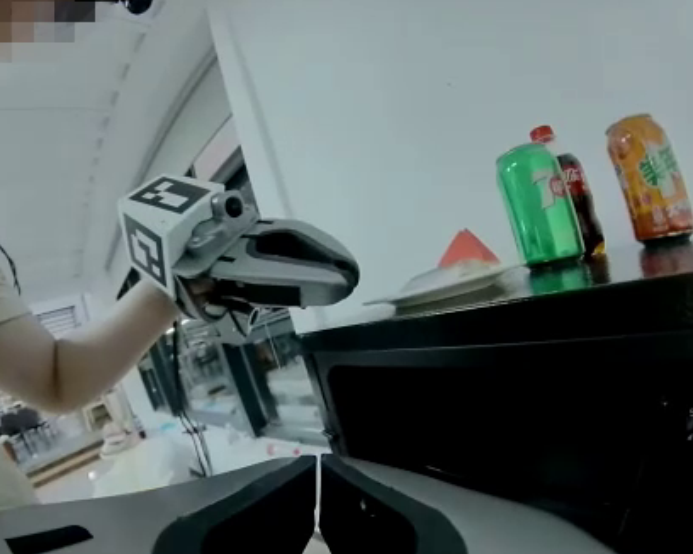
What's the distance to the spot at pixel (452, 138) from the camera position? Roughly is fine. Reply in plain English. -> Roughly 19 inches from the viewpoint.
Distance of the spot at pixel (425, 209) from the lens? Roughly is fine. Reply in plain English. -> 21 inches or so.
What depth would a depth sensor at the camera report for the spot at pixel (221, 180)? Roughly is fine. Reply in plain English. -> Roughly 50 inches from the viewpoint.
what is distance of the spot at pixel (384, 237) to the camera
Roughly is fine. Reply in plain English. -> I'd say 23 inches.
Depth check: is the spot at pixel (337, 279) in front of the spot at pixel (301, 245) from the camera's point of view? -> yes
